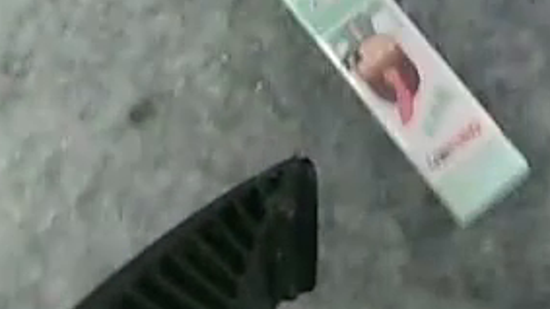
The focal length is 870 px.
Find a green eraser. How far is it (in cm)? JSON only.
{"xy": [407, 86], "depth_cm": 16.8}
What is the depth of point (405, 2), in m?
0.184
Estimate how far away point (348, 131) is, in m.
0.179
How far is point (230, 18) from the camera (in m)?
0.187
